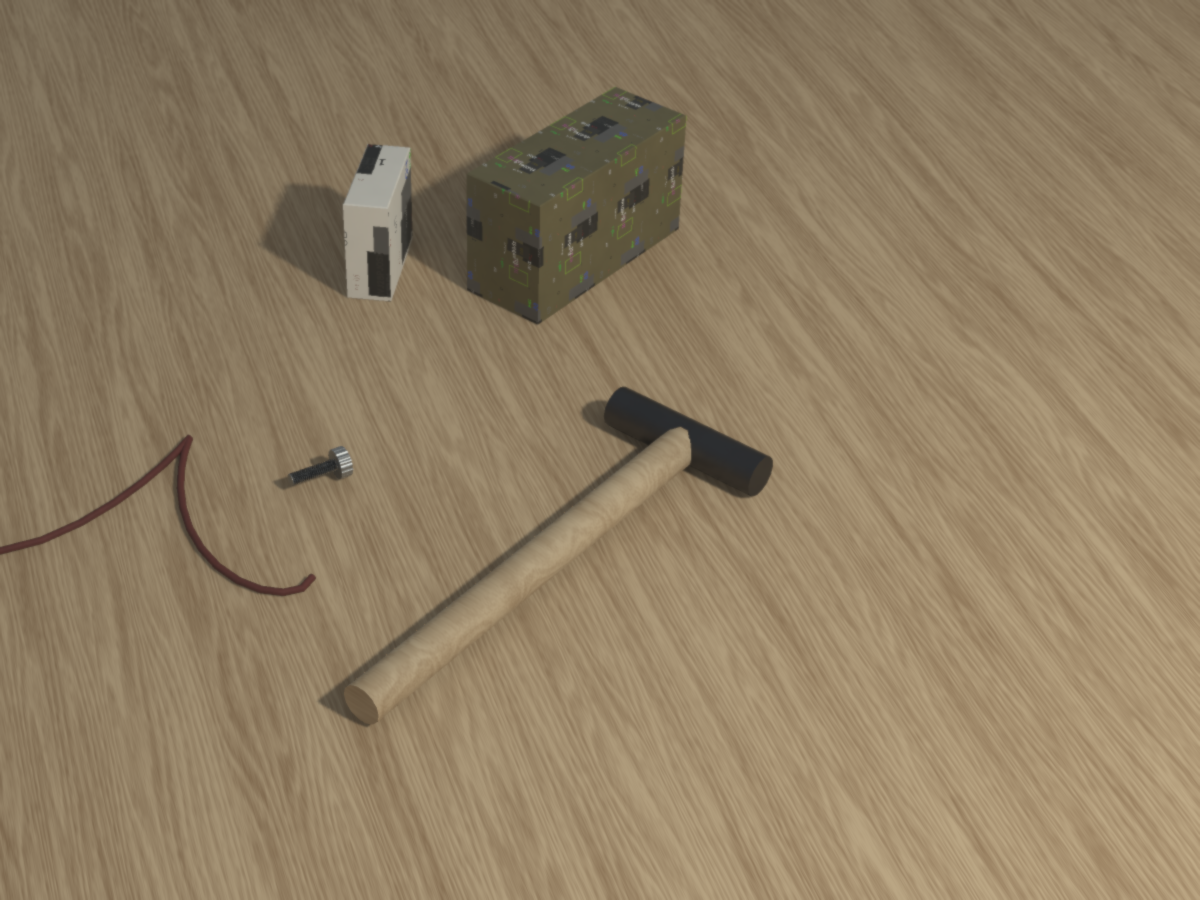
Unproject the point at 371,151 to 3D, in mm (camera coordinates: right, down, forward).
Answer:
(-157, -206, 1396)

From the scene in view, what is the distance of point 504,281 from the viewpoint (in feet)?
4.495

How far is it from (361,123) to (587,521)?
52.9cm

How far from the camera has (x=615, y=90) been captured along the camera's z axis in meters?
1.438

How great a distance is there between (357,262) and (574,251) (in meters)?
0.147

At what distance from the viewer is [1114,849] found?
1.026 meters

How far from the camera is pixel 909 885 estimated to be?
1.003 metres

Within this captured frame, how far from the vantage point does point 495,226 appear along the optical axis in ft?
4.426

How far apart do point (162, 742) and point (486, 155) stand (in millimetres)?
631

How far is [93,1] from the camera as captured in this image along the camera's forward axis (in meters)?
1.725

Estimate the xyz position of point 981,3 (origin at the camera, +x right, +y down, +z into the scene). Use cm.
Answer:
(33.5, -39.3, 178.2)

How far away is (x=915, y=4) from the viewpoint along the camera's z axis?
1.776 meters

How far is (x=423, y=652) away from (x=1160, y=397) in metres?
0.543

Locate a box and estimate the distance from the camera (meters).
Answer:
(574, 203), 1.344 meters

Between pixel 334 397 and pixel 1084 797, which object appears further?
pixel 334 397

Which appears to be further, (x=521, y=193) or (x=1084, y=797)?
(x=521, y=193)

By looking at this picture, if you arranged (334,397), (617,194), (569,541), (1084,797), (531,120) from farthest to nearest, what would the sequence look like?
1. (531,120)
2. (617,194)
3. (334,397)
4. (569,541)
5. (1084,797)

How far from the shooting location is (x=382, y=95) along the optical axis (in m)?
1.614
